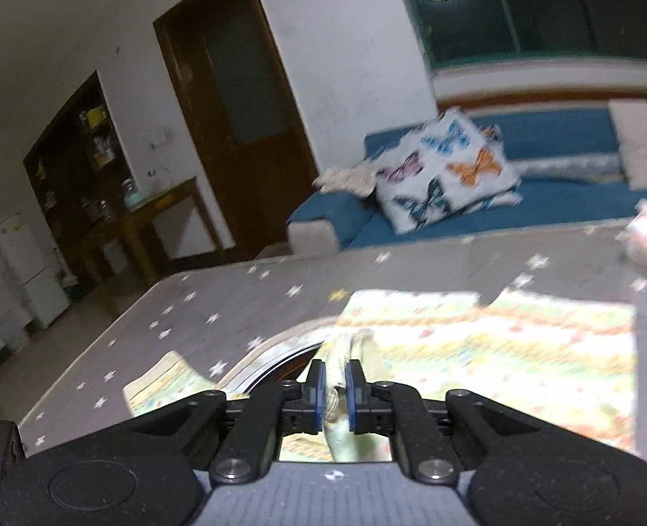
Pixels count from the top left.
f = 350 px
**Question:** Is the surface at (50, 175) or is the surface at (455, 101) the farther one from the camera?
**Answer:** Looks like the surface at (50, 175).

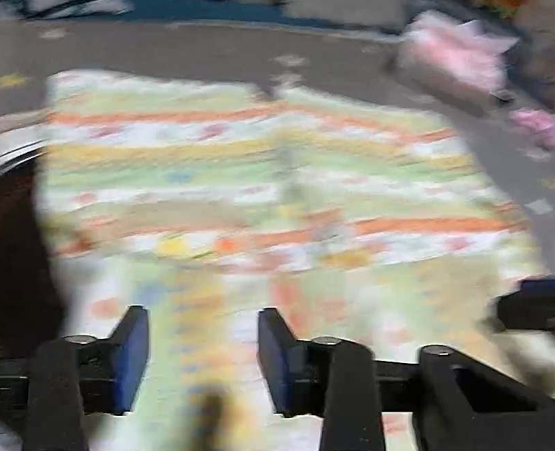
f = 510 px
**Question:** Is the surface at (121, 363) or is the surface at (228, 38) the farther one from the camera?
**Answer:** Looks like the surface at (228, 38).

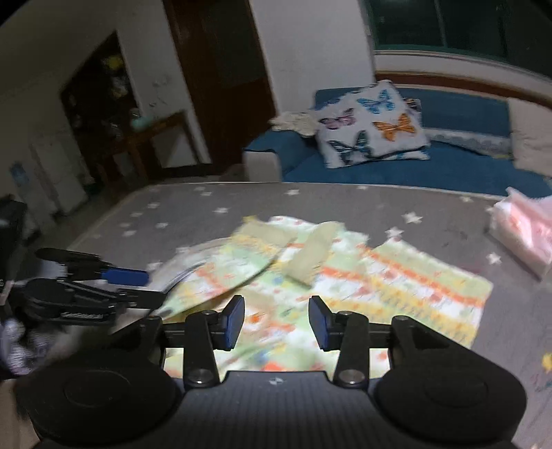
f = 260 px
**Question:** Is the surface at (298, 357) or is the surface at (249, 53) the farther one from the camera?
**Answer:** Looks like the surface at (249, 53).

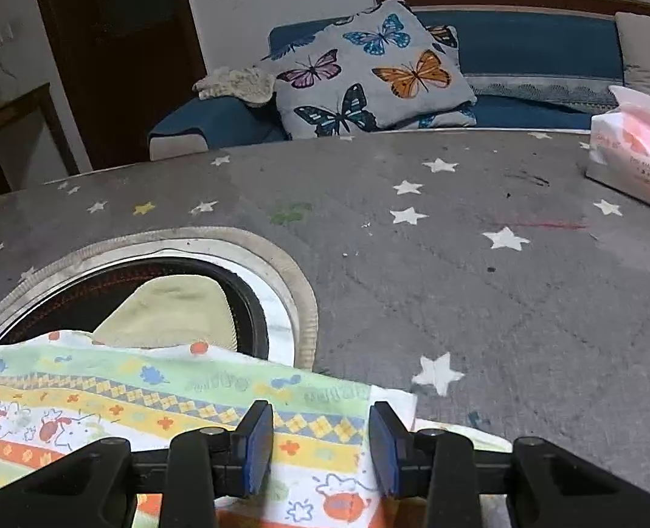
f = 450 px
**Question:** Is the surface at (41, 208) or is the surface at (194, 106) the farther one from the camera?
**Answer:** Looks like the surface at (194, 106).

